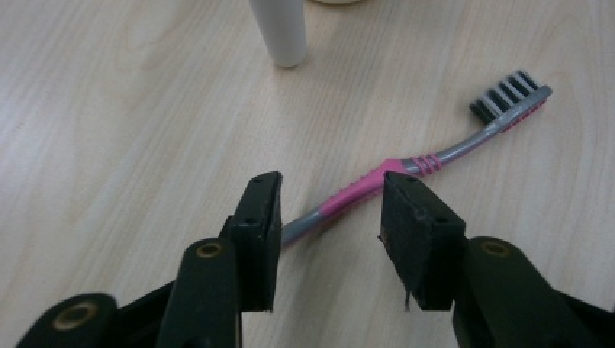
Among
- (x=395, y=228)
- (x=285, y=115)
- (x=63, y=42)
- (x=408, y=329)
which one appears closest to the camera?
(x=395, y=228)

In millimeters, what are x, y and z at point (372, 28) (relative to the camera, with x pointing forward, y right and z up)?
(154, 32, 72)

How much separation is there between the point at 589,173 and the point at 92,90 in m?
0.231

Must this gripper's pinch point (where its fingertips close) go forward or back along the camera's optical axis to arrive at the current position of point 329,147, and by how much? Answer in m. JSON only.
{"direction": "forward", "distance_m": 0.027}

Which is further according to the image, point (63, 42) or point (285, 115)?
point (63, 42)

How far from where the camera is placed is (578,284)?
119 mm

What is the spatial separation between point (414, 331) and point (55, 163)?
0.579 feet

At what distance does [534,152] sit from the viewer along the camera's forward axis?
0.437 ft

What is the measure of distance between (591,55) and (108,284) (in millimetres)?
236

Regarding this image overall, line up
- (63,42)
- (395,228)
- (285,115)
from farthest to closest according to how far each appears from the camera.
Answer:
1. (63,42)
2. (285,115)
3. (395,228)

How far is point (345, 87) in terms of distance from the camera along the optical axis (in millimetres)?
147

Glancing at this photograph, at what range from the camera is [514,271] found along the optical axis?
6.1 cm

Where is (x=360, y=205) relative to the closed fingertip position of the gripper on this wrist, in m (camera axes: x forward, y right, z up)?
(0.020, 0.013, -0.006)

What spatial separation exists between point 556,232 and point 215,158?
146 mm

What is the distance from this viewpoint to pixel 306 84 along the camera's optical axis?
0.490 feet

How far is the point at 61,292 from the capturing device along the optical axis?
0.134m

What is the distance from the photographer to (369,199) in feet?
0.439

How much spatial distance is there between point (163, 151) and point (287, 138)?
0.193ft

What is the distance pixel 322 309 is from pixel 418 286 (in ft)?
0.196

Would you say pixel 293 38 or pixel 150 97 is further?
pixel 150 97

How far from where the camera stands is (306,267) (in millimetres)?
129

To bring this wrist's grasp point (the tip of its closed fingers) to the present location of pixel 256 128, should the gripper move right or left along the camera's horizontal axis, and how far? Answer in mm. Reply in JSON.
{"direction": "left", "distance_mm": 34}

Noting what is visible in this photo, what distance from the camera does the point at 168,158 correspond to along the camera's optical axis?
0.477ft

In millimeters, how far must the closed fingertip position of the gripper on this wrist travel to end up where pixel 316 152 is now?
33

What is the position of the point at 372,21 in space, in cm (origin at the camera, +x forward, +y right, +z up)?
(15.5, 3.2, 7.6)

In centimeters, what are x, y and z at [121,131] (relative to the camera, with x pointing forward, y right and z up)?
(15.1, -9.0, 2.1)

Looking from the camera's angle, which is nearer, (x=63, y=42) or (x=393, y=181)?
(x=393, y=181)
